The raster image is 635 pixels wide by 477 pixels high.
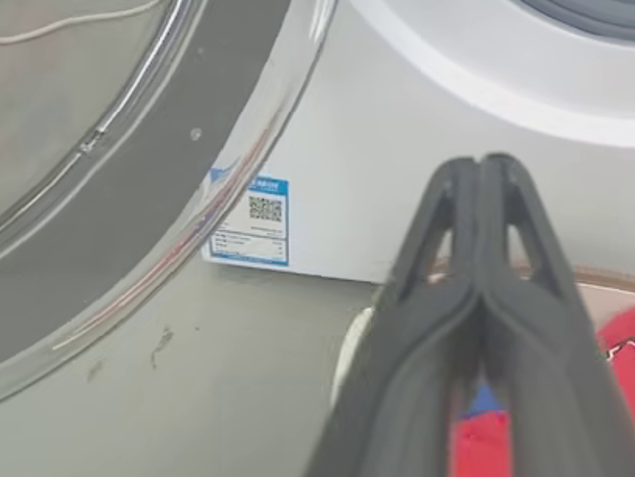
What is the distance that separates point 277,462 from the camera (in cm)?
64.3

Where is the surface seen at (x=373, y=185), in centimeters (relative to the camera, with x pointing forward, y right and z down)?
(62.4, 4.3, -4.1)

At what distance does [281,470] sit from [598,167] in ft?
1.104

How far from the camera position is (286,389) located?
685 millimetres

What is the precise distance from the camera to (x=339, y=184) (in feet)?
2.065

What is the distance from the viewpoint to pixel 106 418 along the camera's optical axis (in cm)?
67.8

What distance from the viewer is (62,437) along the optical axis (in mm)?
670

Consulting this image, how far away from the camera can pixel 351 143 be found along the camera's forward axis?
0.595 metres

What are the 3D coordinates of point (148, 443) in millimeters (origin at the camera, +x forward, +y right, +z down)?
(661, -124, 155)

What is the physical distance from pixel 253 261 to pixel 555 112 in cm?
31.0

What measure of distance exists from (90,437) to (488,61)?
418mm

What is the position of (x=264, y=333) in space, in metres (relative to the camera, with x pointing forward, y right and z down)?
(0.723, -0.043, 0.082)

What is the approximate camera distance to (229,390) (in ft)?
2.258

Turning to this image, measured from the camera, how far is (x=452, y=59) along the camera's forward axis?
0.535 metres

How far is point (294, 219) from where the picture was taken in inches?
26.46
